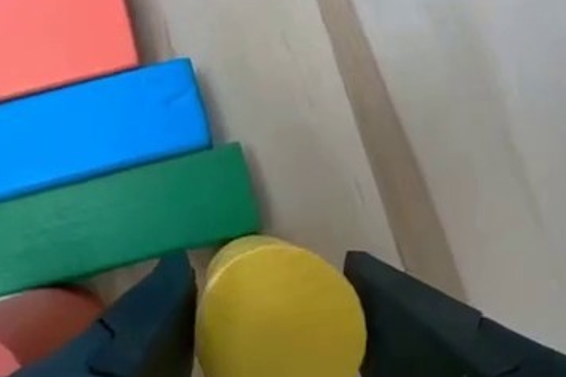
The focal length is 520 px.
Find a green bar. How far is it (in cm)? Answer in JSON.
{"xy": [53, 237], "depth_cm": 13.3}
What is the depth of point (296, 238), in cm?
14.8
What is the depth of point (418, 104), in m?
0.150
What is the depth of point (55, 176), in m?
0.133
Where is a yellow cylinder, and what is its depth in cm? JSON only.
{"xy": [282, 320], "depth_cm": 8.6}
